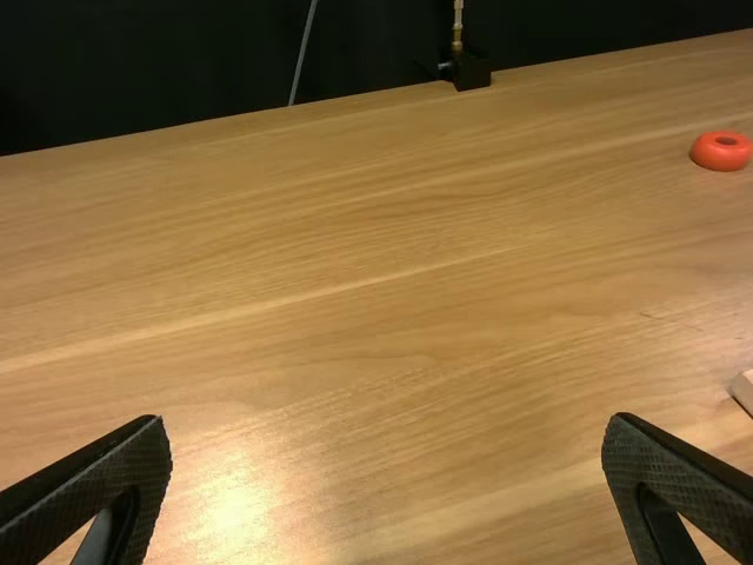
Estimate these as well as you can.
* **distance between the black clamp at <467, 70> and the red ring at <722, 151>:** 29.3 cm
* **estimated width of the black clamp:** 6.6 cm
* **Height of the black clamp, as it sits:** 3.2 cm
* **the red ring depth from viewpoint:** 38.1 cm
